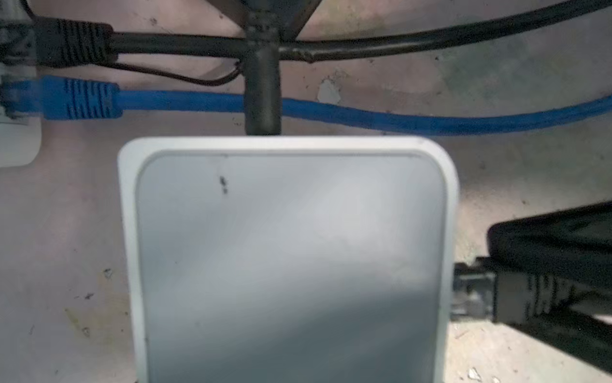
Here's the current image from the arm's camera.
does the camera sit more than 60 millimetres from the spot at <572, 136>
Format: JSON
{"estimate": true}
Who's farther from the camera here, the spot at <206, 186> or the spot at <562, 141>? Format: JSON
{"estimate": "spot at <562, 141>"}
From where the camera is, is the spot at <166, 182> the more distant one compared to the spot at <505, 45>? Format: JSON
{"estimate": false}
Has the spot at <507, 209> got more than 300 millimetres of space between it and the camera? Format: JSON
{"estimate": false}
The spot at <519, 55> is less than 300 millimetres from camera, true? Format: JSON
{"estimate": true}
